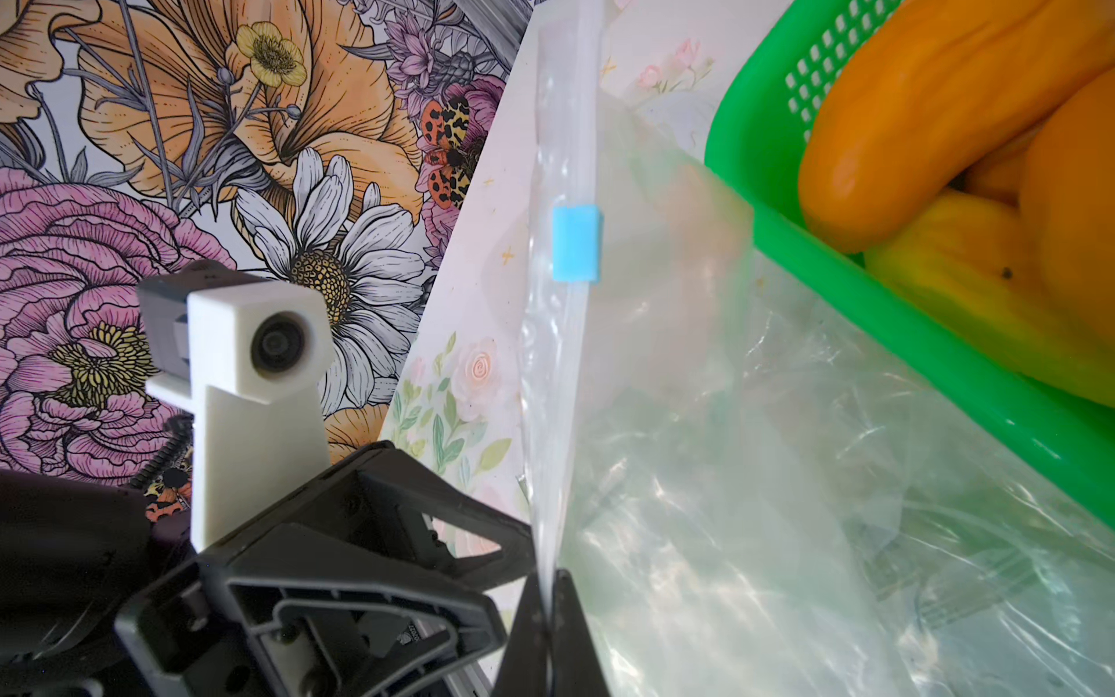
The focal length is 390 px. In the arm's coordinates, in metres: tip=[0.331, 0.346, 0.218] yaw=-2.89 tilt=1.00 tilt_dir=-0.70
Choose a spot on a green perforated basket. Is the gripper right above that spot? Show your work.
Green perforated basket: pixel (822, 22)
Going straight down, the gripper lands at: (768, 533)
Error right in the picture ~ 0.076 m
Error up in the picture ~ 0.236 m
Picture right, in the arm's axes = (cos(yaw), sin(yaw)) = (cos(-2.89), sin(-2.89)) = (-0.969, -0.249)
Picture up, in the arm's axes = (-sin(yaw), cos(yaw)) = (0.249, -0.969)
Move = error right * picture right + error up * picture up = 0.076 * (-0.969, -0.249) + 0.236 * (0.249, -0.969) = (-0.015, -0.248) m
New position = tip + move = (0.331, 0.346) + (-0.015, -0.248) = (0.316, 0.098) m
Length of the move = sqrt((-0.015)**2 + (-0.248)**2) = 0.248 m
Lined up (within 0.02 m)? 0.248 >= 0.02, so no
